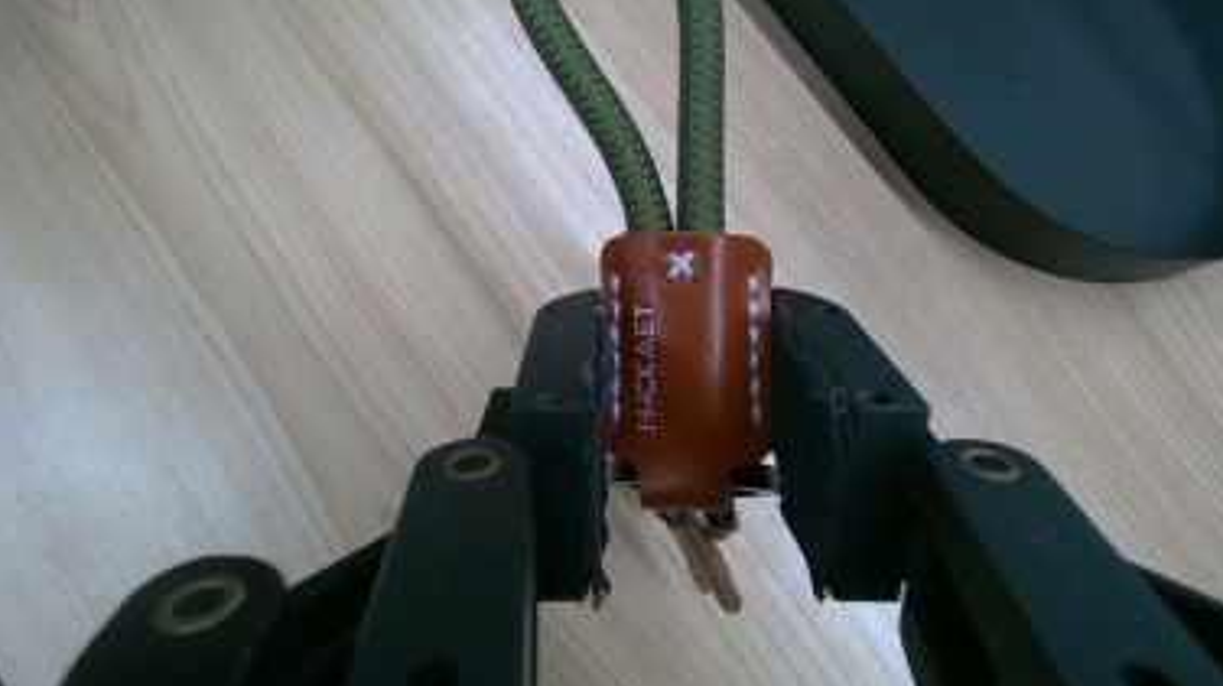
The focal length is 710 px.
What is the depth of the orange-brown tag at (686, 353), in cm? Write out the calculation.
Actual size: about 3.6 cm
Edges: (686, 232), (686, 508)
Size in pixels = 508 - 232 = 276 px
Distance from the camera = focal length * actual size / size in pixels = 710 * 3.6 / 276 = 9.3 cm
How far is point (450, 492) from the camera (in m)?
0.067
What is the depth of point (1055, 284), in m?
0.215
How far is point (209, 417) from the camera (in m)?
0.195
